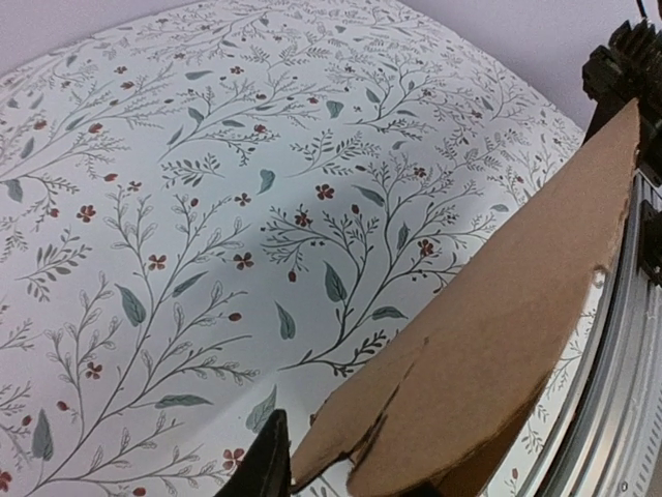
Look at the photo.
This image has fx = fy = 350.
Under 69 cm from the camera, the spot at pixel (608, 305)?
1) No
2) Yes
2

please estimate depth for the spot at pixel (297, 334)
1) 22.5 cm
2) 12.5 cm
1

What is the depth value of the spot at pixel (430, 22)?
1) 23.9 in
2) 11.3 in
1

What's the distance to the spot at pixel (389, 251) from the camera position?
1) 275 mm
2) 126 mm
1

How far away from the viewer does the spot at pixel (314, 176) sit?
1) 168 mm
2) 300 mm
2

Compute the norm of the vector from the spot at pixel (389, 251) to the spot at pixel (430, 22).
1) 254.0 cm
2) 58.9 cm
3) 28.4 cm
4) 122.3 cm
2

